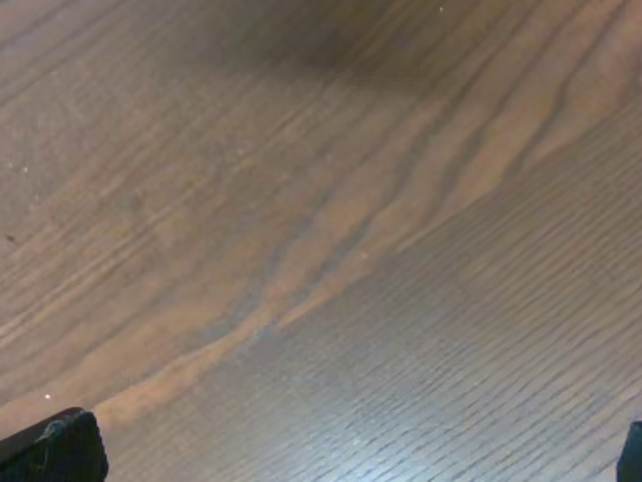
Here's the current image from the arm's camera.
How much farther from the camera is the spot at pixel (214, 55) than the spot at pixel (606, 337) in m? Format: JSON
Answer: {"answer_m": 0.042}
